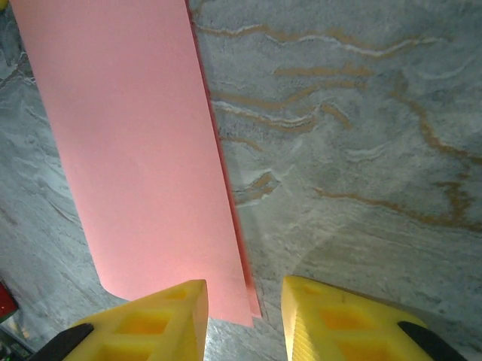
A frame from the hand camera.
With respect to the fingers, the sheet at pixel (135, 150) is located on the left.
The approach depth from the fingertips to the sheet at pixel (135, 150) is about 0.039 m.
